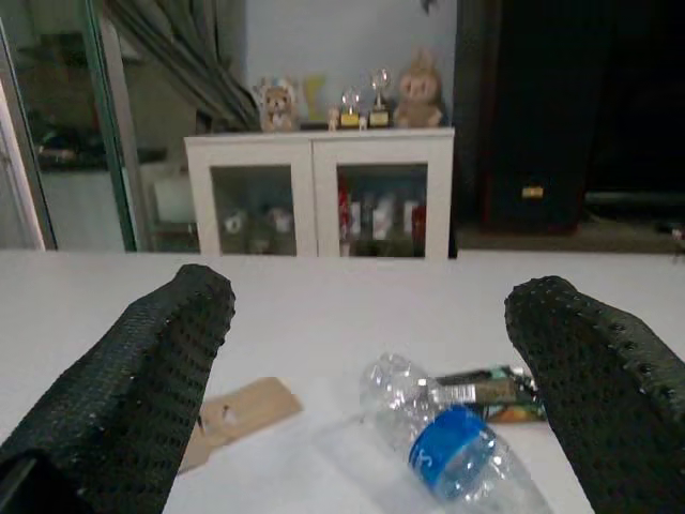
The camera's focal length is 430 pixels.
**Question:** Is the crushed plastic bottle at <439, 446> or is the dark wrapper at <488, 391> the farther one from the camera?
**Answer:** dark wrapper

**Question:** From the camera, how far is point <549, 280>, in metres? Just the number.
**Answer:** 0.095

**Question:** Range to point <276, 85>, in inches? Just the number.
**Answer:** 49.5

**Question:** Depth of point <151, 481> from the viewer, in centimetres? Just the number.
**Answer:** 6.6

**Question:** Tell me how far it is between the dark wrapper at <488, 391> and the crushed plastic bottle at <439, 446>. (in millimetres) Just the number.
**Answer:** 84

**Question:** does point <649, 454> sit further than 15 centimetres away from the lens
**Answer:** no

